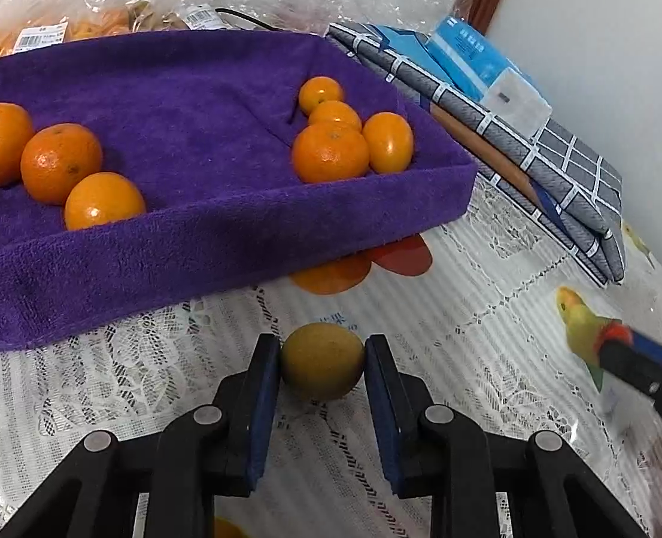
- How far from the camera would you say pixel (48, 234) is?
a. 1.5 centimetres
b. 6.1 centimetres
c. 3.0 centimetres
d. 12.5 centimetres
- d
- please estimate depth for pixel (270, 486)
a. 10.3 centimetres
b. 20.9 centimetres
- a
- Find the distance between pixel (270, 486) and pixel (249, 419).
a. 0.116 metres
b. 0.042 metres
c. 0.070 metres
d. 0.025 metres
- b
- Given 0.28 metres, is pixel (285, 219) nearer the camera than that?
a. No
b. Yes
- b
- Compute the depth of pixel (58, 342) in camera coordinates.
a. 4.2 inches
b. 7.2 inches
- a
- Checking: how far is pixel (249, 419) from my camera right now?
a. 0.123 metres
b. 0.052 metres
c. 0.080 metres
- c
